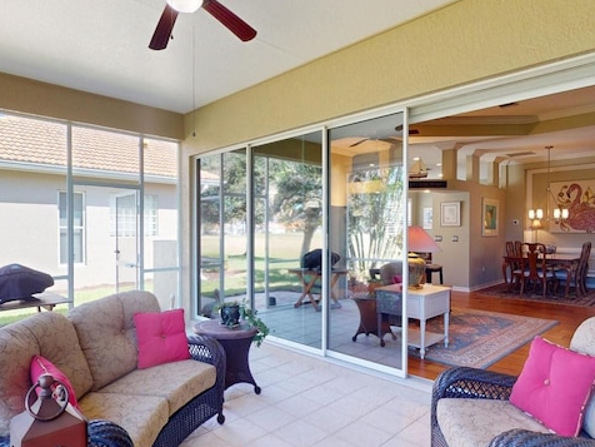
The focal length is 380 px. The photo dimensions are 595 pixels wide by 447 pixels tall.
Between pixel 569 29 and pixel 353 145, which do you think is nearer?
pixel 569 29

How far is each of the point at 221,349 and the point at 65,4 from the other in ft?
9.71

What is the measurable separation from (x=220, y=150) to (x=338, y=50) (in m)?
2.22

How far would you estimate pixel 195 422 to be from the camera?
8.15 feet

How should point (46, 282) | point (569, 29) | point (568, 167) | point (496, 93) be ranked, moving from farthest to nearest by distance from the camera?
point (568, 167)
point (46, 282)
point (496, 93)
point (569, 29)

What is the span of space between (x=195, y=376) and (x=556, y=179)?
1063cm

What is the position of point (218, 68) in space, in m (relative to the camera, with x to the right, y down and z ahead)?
(-0.90, -1.71, 4.17)

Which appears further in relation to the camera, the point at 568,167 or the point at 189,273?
the point at 568,167

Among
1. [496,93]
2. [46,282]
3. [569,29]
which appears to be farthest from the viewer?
[46,282]

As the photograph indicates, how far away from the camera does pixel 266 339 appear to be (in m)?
4.71

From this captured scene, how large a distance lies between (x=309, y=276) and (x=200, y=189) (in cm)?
240

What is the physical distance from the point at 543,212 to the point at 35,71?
11.0 metres

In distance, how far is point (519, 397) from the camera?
2.13 metres

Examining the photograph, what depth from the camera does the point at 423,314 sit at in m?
4.15

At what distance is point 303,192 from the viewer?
14.6ft

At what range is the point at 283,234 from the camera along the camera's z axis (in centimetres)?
467

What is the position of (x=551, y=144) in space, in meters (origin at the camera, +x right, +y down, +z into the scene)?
(5.19, -1.61, 8.52)

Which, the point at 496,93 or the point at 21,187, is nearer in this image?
the point at 496,93

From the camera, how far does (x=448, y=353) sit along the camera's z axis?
14.7 ft

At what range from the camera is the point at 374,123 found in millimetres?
3846

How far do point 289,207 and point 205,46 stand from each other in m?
1.95

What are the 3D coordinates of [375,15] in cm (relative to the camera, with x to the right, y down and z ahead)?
(62, -170, 326)

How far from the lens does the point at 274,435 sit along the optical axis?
104 inches
